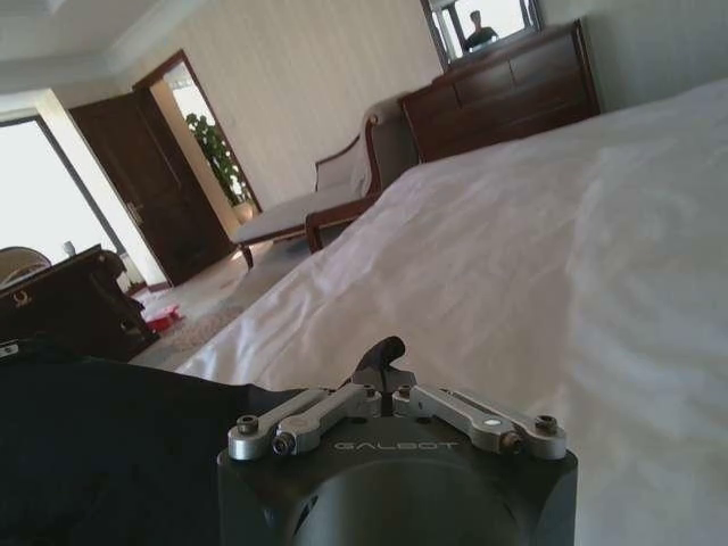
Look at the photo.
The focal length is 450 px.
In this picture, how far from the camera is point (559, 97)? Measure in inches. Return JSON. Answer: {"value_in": 100.8}
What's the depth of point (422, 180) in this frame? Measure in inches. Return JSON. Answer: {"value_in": 54.7}
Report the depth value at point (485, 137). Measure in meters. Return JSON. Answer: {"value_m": 2.851}
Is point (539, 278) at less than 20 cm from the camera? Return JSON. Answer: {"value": false}
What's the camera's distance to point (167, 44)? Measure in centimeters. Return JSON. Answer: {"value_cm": 425.1}
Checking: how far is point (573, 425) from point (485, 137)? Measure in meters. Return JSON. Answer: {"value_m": 2.757}
